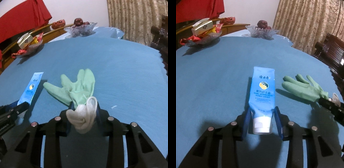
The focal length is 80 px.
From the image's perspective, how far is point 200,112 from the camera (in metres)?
0.116

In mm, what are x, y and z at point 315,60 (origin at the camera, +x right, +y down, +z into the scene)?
(341, -151, 384)

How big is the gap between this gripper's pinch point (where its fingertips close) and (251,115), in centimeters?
2.1

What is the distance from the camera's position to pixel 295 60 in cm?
32.3

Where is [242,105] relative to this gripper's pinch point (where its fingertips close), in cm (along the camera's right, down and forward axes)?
(-3.7, 0.0, 1.7)

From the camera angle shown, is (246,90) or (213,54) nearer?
(246,90)

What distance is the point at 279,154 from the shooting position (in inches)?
3.42

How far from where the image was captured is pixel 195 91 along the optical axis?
0.146 m

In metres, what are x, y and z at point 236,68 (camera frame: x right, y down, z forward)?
(-0.069, -0.046, 0.225)

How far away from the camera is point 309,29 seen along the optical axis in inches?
51.93

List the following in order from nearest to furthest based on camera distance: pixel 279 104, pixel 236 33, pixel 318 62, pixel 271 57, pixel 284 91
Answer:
pixel 279 104, pixel 284 91, pixel 271 57, pixel 318 62, pixel 236 33

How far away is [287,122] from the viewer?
79 millimetres

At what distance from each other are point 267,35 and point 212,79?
1.657 feet

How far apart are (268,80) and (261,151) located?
0.130 metres

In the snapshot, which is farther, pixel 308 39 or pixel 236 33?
pixel 308 39

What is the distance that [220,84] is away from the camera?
175 millimetres

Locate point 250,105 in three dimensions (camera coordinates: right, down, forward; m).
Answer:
(-0.014, 0.034, 0.120)

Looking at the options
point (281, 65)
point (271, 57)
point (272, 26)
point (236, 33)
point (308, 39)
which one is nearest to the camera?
point (281, 65)

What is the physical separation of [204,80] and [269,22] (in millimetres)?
2417

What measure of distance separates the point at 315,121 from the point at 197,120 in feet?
0.818

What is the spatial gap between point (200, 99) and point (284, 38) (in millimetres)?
911

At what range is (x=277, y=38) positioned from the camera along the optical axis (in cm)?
63.4

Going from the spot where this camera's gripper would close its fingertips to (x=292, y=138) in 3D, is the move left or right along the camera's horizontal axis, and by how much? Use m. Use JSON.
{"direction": "right", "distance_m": 0.024}

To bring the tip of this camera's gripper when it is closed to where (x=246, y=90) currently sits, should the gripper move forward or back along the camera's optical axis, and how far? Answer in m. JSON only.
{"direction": "forward", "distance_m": 0.045}

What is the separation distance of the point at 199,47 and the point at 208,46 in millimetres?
69

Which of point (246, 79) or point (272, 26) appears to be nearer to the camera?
point (246, 79)

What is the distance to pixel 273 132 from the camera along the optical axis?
0.115 metres
